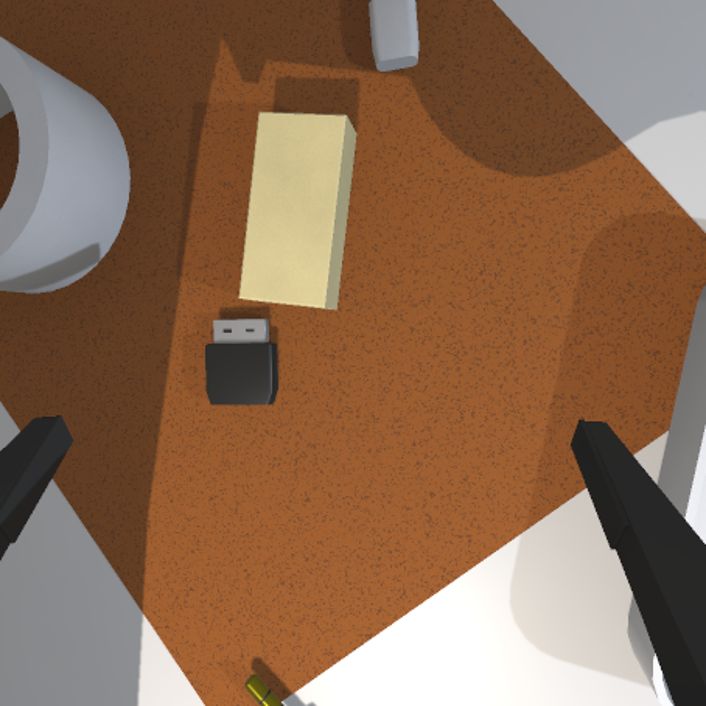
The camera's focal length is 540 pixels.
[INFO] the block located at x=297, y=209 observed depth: 20.3 centimeters
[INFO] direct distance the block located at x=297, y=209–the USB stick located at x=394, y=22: 8.2 centimeters
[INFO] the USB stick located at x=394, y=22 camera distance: 20.4 centimeters
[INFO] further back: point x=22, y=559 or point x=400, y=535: Point x=22, y=559
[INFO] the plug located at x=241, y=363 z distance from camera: 22.3 centimeters
